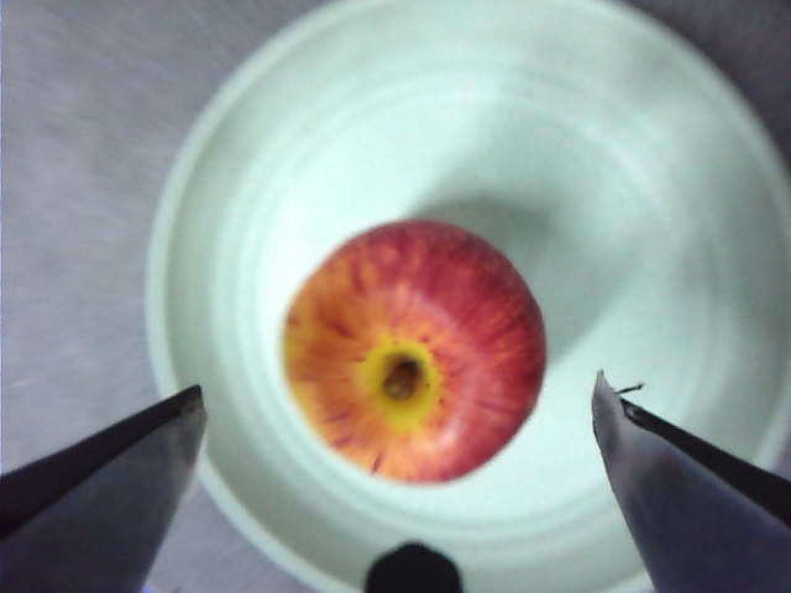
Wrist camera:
1. For alignment with the plate seen at (x=249, y=222), would you move the gripper left or right?
Left.
2. How do I reposition the tool tip sideways and up or down so it's aimed at the apple seen at (x=415, y=349)?
0.1 inches to the right and 0.6 inches up.
3. on the wrist cam picture how far up or down is the plate seen at (x=249, y=222) from where the fingers aim
0.9 inches up.
4. How much does the wrist need to advance for the fingertips to be even with the plate seen at (x=249, y=222)?
3.3 inches.
